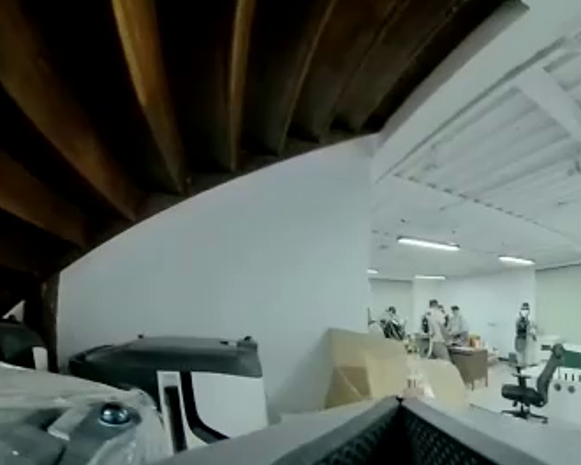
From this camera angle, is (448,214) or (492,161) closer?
(492,161)

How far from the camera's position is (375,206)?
10.959 ft

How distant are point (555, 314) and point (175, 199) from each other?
6399mm

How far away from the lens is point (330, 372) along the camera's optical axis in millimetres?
1421

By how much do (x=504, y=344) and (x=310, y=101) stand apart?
5601 mm

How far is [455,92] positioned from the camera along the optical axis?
3.723ft

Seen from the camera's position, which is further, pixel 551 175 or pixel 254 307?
pixel 551 175

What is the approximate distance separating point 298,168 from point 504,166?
190.2cm

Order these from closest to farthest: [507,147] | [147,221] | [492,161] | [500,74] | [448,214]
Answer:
1. [500,74]
2. [147,221]
3. [507,147]
4. [492,161]
5. [448,214]

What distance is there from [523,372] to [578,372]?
0.78 metres

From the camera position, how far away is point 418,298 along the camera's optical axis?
208.88 inches

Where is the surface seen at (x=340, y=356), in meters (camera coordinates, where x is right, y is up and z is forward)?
(0.243, -0.678, 1.347)

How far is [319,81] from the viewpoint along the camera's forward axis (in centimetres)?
117.1

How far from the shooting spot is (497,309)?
164.71 inches

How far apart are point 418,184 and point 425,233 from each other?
5.561 ft

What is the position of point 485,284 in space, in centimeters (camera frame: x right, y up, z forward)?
(410.9, -106.2, 457.2)

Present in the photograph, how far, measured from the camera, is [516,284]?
404.7 centimetres

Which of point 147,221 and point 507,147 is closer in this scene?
point 147,221

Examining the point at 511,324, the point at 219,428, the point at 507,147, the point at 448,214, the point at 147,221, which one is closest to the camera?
the point at 219,428

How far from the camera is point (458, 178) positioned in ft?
7.63

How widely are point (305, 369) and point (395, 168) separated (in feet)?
5.28

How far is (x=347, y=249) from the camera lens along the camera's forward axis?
1.68 metres

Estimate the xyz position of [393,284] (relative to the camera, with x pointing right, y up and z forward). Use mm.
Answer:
(2136, -1094, 5260)
